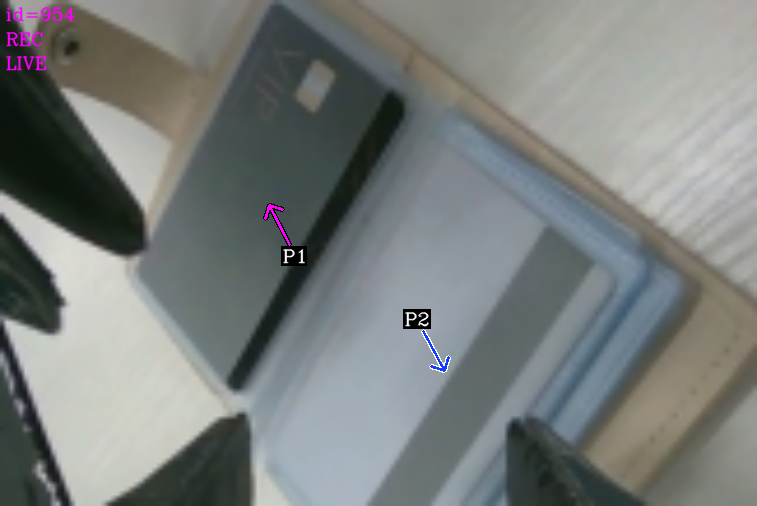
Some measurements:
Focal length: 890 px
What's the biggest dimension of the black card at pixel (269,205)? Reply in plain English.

Approximately 8.5 cm.

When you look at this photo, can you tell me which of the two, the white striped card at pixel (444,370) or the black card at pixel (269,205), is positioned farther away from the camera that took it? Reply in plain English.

I'd go with the black card.

